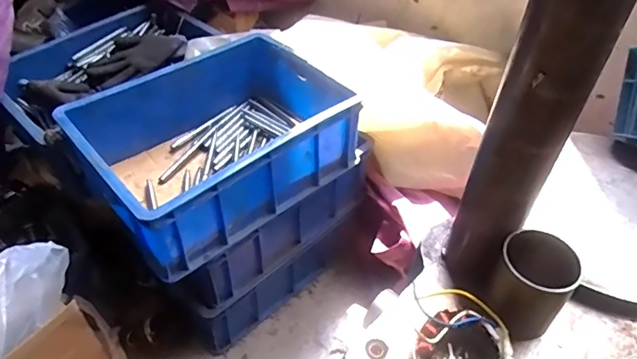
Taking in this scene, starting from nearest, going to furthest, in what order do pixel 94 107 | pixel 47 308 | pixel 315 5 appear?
pixel 47 308
pixel 94 107
pixel 315 5

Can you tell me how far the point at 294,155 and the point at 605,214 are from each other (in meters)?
0.415

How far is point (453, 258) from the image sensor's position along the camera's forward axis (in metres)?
0.522

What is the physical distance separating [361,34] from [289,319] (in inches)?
22.40

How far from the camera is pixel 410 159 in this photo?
3.077 ft

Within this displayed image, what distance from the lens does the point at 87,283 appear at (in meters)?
0.943

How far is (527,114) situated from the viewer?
0.376m

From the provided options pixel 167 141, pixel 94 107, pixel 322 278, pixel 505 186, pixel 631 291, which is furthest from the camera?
pixel 322 278

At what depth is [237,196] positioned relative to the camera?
2.268ft

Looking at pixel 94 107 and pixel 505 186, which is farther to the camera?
pixel 94 107

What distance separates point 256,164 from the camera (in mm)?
681

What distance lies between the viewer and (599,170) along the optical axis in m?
0.619

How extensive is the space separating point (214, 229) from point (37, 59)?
0.572 metres

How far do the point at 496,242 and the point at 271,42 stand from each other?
59.1 centimetres

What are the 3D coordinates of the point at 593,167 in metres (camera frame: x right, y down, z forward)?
(0.349, -0.015, 0.624)

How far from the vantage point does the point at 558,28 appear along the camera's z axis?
1.077 ft

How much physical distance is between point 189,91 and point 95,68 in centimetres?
22.1

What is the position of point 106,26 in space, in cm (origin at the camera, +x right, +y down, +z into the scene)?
(-44.1, -31.7, 101.8)

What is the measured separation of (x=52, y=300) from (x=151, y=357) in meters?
0.266

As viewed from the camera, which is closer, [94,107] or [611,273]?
[611,273]

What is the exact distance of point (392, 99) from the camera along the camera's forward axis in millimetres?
999

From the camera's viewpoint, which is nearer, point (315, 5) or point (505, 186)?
point (505, 186)

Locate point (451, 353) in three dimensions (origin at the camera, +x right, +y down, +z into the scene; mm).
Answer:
(125, 164, 461)
